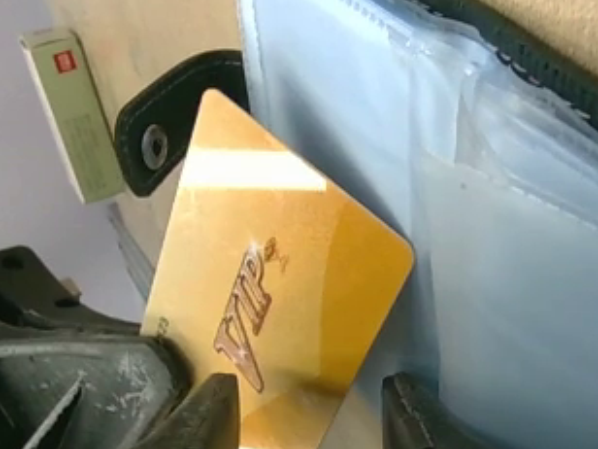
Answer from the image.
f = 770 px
- nearest pick (the gold credit card seen at x=274, y=286, the small white-and-red box seen at x=80, y=111): the gold credit card
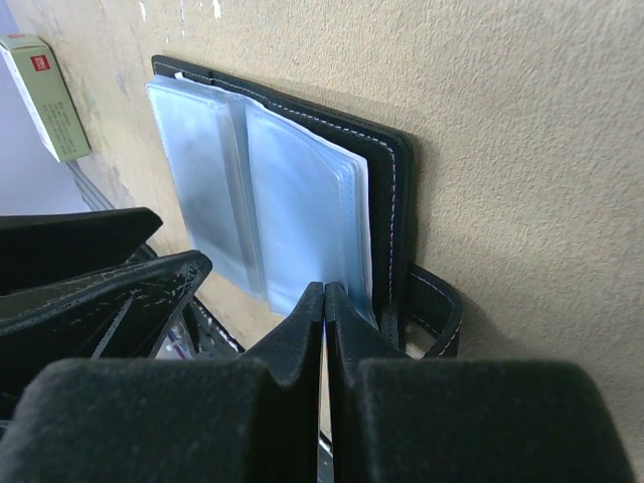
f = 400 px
- nearest pick (the spot at pixel x=547, y=149, the small white-and-red box seen at x=45, y=96): the spot at pixel x=547, y=149
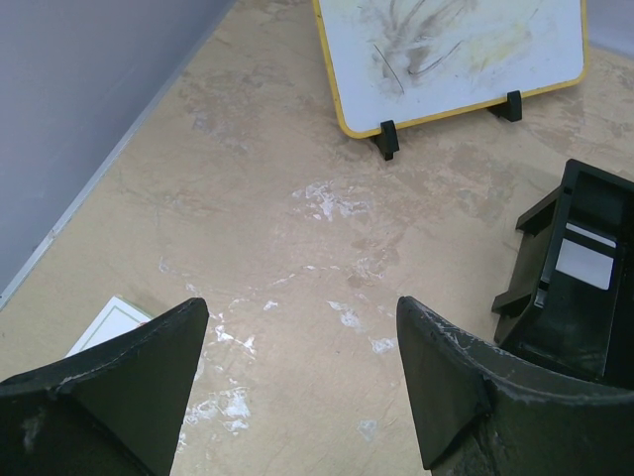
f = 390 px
- nearest pick (the spot at pixel x=186, y=392, the spot at pixel x=510, y=273): the spot at pixel x=186, y=392
